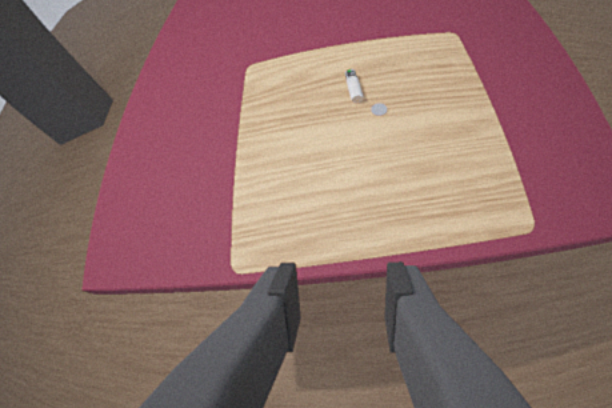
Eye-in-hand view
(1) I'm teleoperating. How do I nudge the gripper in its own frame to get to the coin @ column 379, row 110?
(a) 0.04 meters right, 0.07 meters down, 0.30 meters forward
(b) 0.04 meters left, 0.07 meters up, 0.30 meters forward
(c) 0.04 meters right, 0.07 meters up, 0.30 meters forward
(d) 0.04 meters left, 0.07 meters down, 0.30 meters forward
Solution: (c) 0.04 meters right, 0.07 meters up, 0.30 meters forward
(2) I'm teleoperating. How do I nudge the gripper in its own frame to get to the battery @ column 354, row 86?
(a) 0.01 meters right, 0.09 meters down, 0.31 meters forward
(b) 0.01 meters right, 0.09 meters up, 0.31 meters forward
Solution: (b) 0.01 meters right, 0.09 meters up, 0.31 meters forward
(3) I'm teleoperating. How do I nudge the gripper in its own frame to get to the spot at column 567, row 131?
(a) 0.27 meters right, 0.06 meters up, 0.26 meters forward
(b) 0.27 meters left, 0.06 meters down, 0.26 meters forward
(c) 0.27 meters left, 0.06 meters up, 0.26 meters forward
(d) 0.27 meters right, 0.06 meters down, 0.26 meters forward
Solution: (a) 0.27 meters right, 0.06 meters up, 0.26 meters forward
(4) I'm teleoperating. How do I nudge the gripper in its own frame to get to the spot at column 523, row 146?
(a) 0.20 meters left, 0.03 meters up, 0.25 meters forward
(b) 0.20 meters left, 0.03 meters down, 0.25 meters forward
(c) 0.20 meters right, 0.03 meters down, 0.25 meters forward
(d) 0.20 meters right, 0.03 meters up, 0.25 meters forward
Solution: (d) 0.20 meters right, 0.03 meters up, 0.25 meters forward
